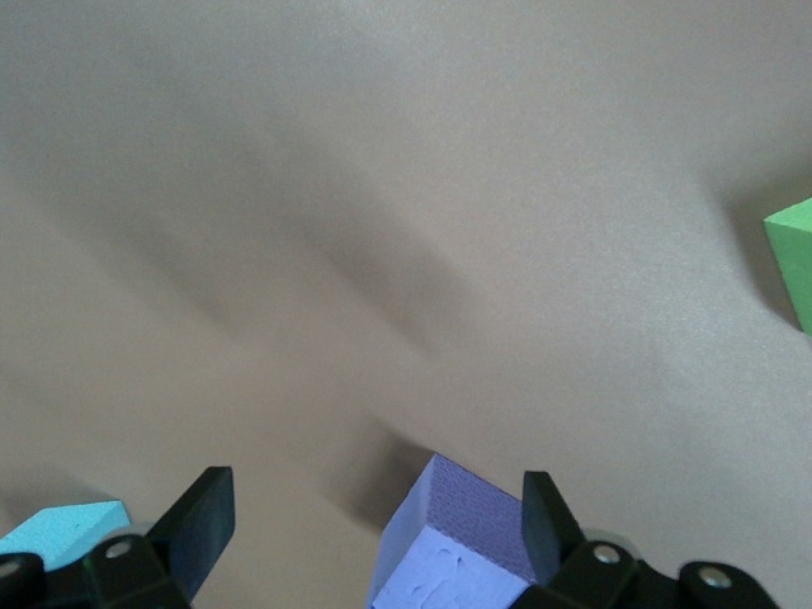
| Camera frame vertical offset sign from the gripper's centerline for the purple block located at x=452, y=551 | down |
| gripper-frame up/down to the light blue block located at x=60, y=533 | 3 inches down |
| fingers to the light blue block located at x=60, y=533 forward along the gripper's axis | 4 inches |
